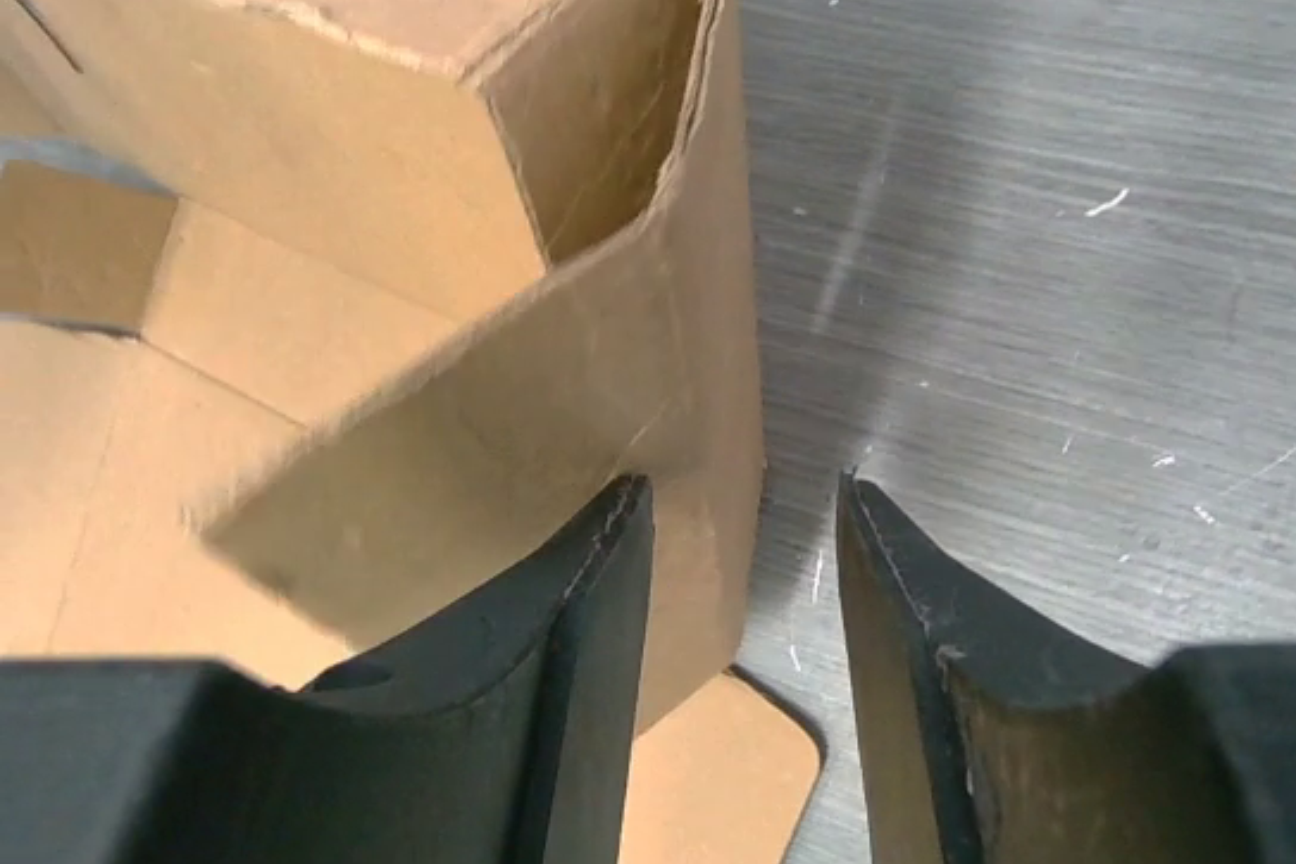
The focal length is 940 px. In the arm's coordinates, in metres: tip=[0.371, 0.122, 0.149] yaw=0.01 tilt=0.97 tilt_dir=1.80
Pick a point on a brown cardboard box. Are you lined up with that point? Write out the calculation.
Brown cardboard box: pixel (415, 53)
Going straight down, the gripper lands at: (875, 466)
Error right in the picture: about -0.040 m
Error up in the picture: about 0.065 m
Picture right, in the arm's axes = (cos(yaw), sin(yaw)) = (cos(0.01), sin(0.01)) = (1.000, 0.010)
Picture up, in the arm's axes = (-sin(yaw), cos(yaw)) = (-0.010, 1.000)
Move = error right * picture right + error up * picture up = -0.040 * (1.000, 0.010) + 0.065 * (-0.010, 1.000) = (-0.041, 0.065) m
Target = tip + move = (0.371, 0.122) + (-0.041, 0.065) = (0.330, 0.187) m
Length of the move = sqrt((-0.041)^2 + 0.065^2) = 0.077 m
Lined up (within 0.02 m)? 0.077 >= 0.02, so no
